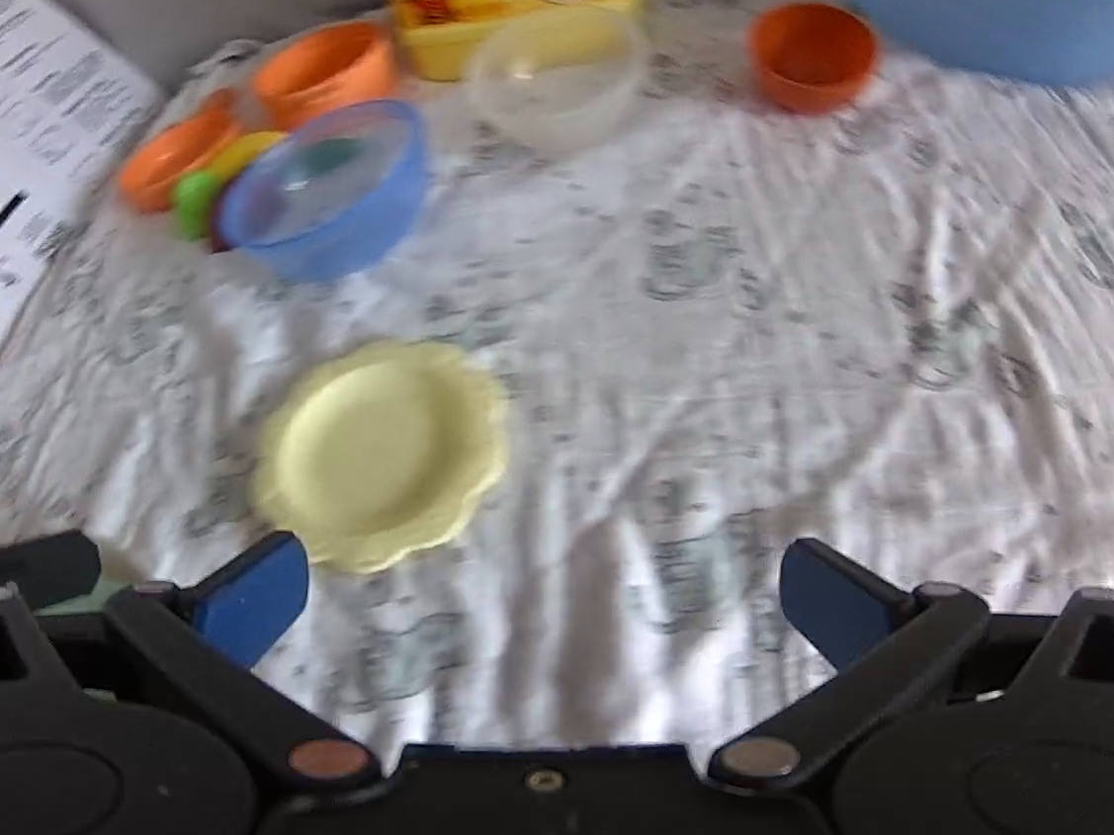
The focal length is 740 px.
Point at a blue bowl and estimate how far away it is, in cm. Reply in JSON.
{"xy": [352, 175], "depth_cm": 37.7}
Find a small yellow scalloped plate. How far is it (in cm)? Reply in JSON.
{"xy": [385, 452], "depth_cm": 26.9}
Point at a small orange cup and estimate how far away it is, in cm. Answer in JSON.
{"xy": [813, 54], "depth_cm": 33.9}
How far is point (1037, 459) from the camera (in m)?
0.205
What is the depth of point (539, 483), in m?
0.248
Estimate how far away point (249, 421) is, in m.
0.296
